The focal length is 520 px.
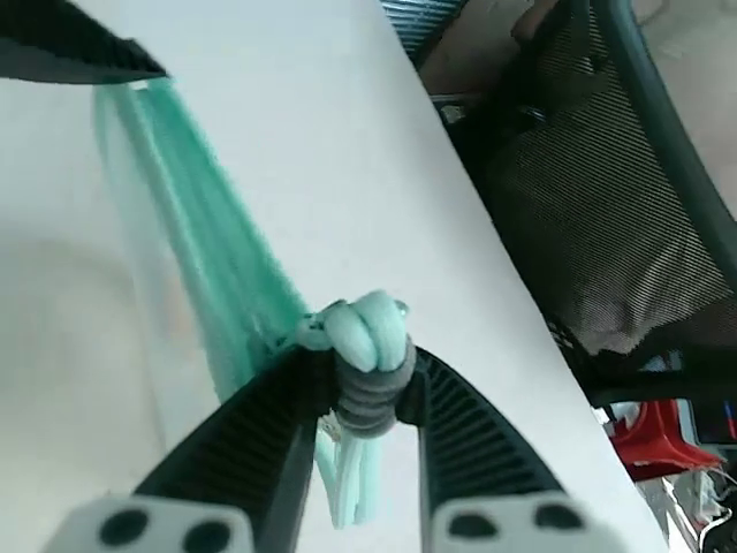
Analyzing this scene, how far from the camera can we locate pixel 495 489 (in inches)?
3.23

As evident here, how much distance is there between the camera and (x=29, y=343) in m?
0.228

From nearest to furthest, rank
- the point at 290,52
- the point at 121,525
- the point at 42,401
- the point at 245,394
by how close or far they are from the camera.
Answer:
the point at 121,525, the point at 245,394, the point at 42,401, the point at 290,52

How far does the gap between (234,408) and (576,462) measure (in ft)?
1.069

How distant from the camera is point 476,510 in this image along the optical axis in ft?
0.247

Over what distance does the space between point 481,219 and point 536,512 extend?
301 mm

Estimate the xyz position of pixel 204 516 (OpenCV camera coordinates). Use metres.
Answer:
(-0.022, 0.034, 0.073)

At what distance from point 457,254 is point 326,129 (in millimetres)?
116

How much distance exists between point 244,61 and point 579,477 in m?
0.346

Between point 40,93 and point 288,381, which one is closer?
point 288,381

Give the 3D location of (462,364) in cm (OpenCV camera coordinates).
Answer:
(6.2, 6.0, 33.0)

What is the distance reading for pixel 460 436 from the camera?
3.71 inches

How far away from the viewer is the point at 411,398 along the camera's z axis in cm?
11.5

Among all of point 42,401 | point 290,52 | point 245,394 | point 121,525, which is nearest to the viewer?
point 121,525

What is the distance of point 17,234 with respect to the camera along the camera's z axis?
0.235 meters

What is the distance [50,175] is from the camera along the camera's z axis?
0.807 feet

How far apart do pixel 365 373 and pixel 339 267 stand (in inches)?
7.54

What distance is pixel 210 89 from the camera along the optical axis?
293 mm

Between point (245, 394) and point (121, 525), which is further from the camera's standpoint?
point (245, 394)

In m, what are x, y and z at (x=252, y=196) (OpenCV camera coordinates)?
(-0.062, -0.041, 0.292)

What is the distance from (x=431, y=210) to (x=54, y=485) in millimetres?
249

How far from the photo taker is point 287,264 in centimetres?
29.4

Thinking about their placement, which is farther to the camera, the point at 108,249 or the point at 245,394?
the point at 108,249
